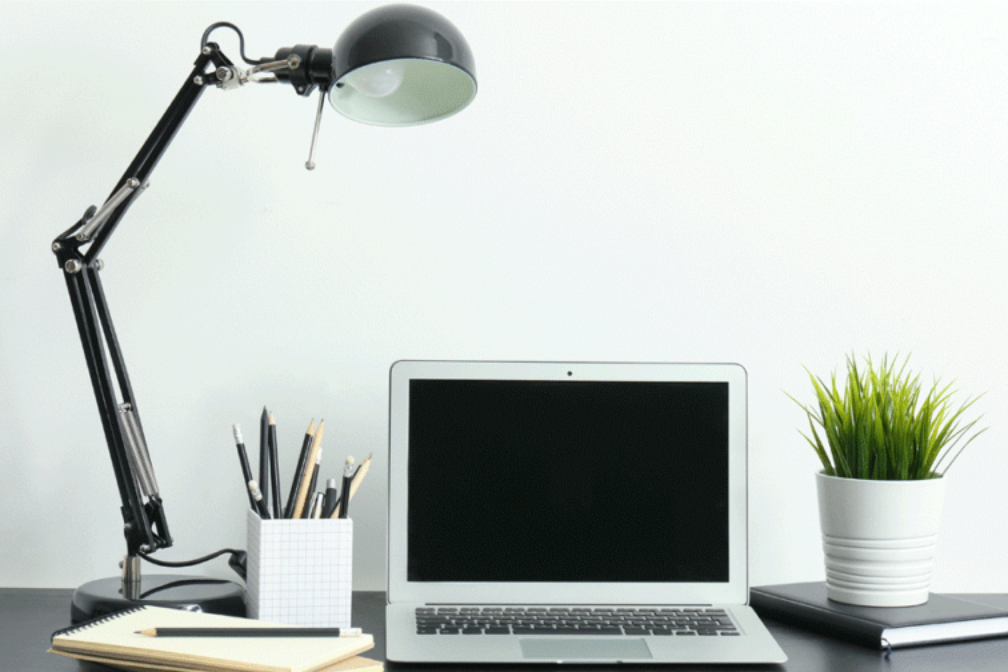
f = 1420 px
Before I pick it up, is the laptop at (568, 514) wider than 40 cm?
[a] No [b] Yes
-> a
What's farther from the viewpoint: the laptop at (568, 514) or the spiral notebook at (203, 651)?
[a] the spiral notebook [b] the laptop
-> b
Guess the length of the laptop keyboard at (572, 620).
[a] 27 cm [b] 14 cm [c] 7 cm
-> a
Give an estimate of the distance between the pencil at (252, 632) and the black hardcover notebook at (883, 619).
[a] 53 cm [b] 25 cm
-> a
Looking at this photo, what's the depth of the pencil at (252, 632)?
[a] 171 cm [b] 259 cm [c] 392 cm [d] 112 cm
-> d
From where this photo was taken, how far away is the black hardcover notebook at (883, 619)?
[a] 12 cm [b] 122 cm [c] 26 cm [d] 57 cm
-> b
